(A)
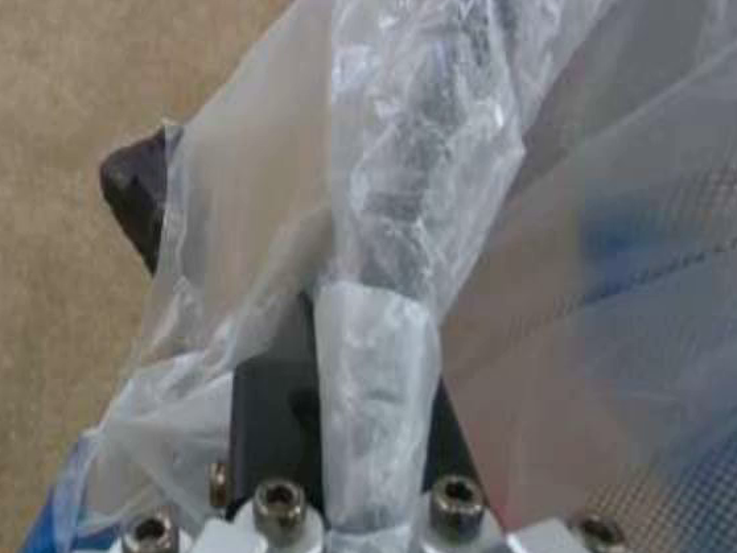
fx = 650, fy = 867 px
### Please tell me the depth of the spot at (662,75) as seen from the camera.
17.6 centimeters

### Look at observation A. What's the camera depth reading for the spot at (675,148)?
18.9 centimeters

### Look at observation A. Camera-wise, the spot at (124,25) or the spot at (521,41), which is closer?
The spot at (521,41)

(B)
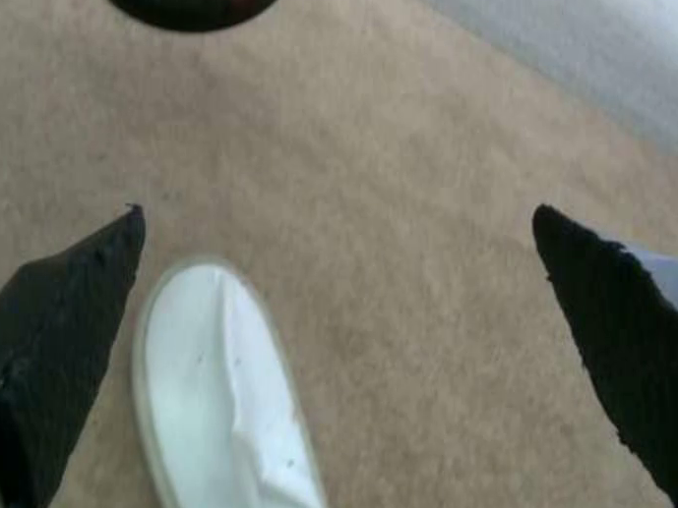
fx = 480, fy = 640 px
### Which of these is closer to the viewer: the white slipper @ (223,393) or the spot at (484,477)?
The white slipper @ (223,393)

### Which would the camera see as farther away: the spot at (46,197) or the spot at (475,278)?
The spot at (475,278)

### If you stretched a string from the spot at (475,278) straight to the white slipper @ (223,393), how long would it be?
33.3 centimeters

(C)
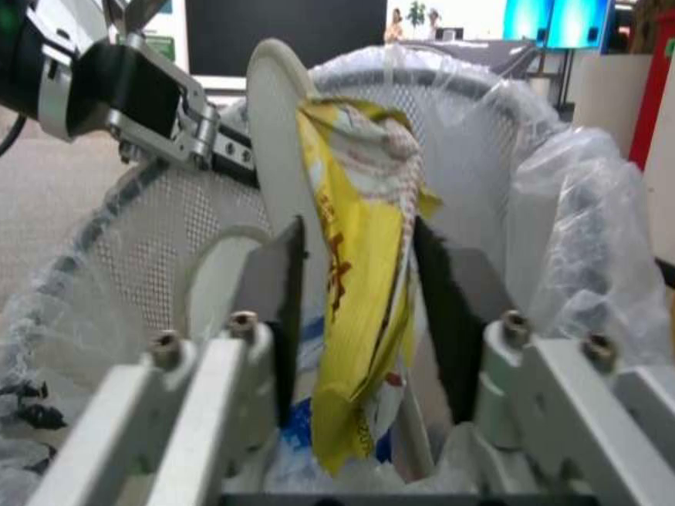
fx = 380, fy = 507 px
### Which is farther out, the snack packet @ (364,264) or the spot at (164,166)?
The spot at (164,166)

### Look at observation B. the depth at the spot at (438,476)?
39.8 centimeters

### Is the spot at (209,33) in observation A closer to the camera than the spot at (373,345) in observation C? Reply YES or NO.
NO

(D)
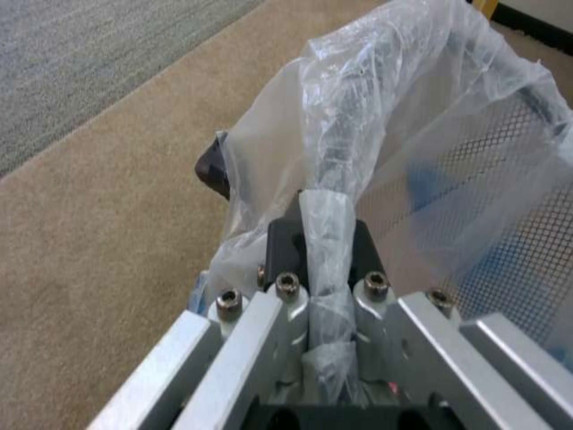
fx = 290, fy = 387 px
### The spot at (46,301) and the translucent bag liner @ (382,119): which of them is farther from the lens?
The spot at (46,301)

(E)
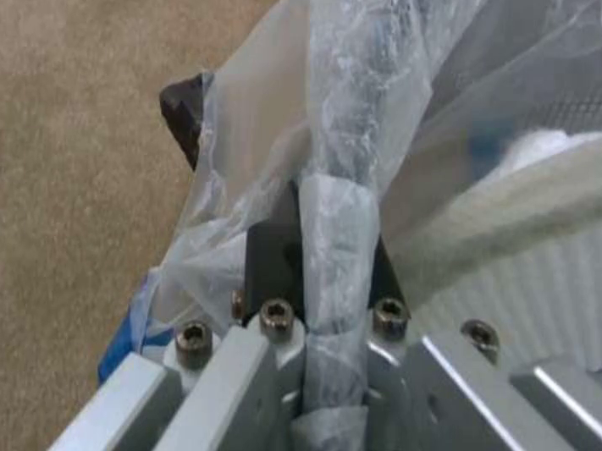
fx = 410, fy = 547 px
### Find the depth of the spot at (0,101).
40.5 centimeters

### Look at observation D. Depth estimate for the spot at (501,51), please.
15.2 centimeters

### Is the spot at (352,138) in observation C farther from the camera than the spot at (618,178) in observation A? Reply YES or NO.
NO

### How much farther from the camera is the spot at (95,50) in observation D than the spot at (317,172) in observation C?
45.7 centimeters

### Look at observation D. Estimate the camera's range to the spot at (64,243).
35.9 centimeters

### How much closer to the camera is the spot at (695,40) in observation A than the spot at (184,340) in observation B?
15.7 centimeters

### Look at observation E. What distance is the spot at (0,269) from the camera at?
33.2 centimeters

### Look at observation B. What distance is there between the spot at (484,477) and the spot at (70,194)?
38.6 centimeters

